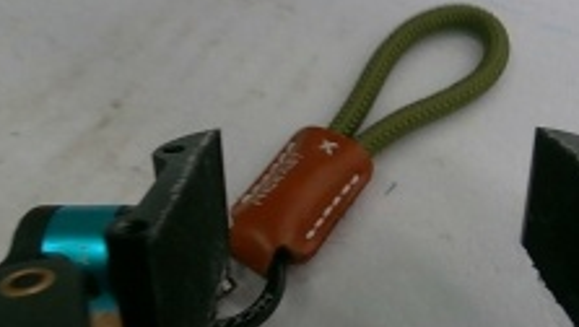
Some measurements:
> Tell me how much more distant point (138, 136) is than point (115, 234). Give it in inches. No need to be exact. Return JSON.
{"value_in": 4}
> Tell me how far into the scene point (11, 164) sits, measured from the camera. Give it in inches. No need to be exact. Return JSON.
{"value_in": 6}
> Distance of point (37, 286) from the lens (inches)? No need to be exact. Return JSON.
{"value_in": 3}
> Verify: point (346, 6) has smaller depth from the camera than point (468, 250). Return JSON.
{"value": false}
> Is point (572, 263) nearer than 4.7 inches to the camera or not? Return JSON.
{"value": true}
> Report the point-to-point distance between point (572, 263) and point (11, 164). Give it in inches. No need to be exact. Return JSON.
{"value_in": 6}
